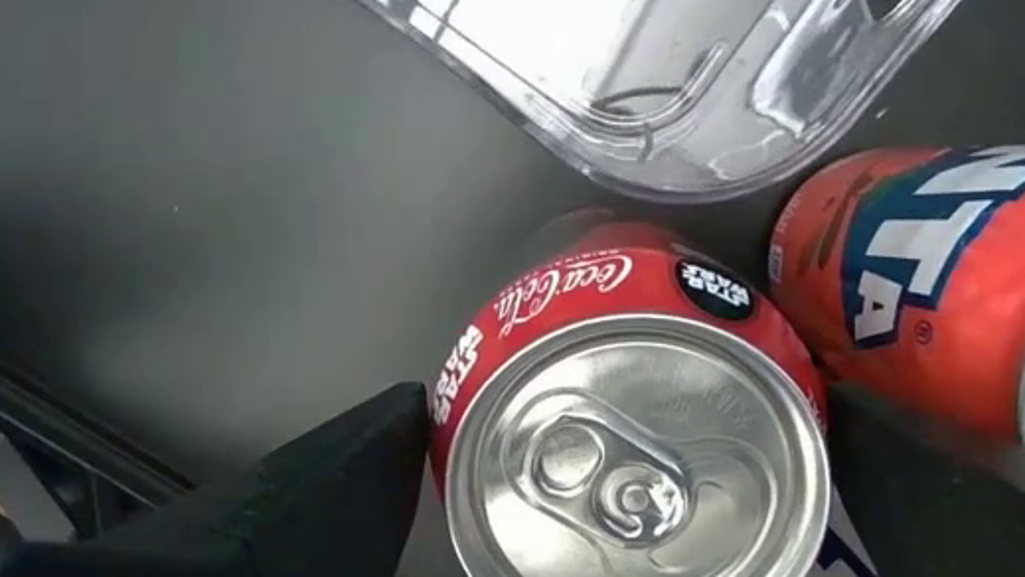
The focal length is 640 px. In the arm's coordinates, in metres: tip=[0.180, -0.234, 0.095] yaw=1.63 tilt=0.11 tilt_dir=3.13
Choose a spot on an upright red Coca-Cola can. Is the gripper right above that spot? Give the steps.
Upright red Coca-Cola can: pixel (627, 461)
Going straight down, the gripper lands at: (621, 411)
Error right in the image ~ -0.001 m
Error up in the image ~ 0.000 m
Image right, in the arm's axes = (cos(yaw), sin(yaw)) = (cos(1.63), sin(1.63)) = (-0.059, 0.998)
Image up, in the arm's axes = (-sin(yaw), cos(yaw)) = (-0.998, -0.059)
Move = error right * image right + error up * image up = -0.001 * (-0.059, 0.998) + 0.000 * (-0.998, -0.059) = (0.000, -0.001) m
Goal = tip + move = (0.180, -0.234) + (0.000, -0.001) = (0.180, -0.235) m
Distance to move = sqrt(0.000**2 + (-0.001)**2) = 0.001 m
Lined up (within 0.02 m)? 0.001 < 0.02, so yes
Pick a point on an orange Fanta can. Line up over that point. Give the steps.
Orange Fanta can: pixel (992, 315)
Going straight down, the gripper lands at: (621, 411)
Error right in the image ~ 0.052 m
Error up in the image ~ 0.021 m
Image right, in the arm's axes = (cos(yaw), sin(yaw)) = (cos(1.63), sin(1.63)) = (-0.059, 0.998)
Image up, in the arm's axes = (-sin(yaw), cos(yaw)) = (-0.998, -0.059)
Move = error right * image right + error up * image up = 0.052 * (-0.059, 0.998) + 0.021 * (-0.998, -0.059) = (-0.024, 0.051) m
Goal = tip + move = (0.180, -0.234) + (-0.024, 0.051) = (0.156, -0.183) m
Distance to move = sqrt((-0.024)**2 + 0.051**2) = 0.056 m
Lined up before moving (within 0.02 m)? 0.056 >= 0.02, so no
